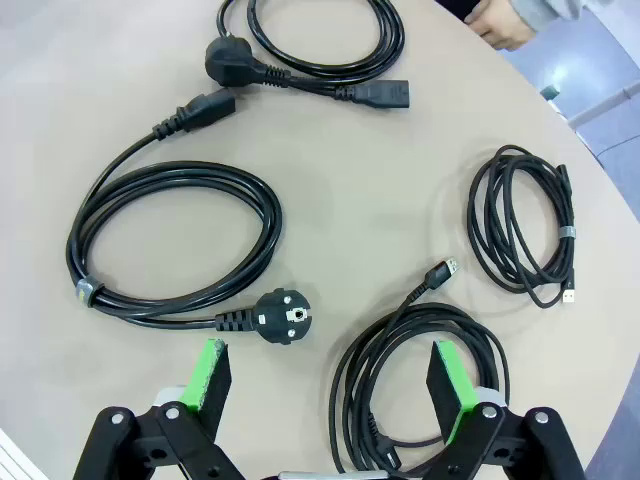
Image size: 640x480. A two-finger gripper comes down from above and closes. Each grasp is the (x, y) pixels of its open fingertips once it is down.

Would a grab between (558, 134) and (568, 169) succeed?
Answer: No

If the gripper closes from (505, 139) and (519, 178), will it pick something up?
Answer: Yes

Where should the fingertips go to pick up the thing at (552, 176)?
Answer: [[506, 315], [528, 242]]

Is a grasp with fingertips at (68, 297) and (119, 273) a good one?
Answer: Yes

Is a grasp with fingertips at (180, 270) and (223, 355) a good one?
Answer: Yes

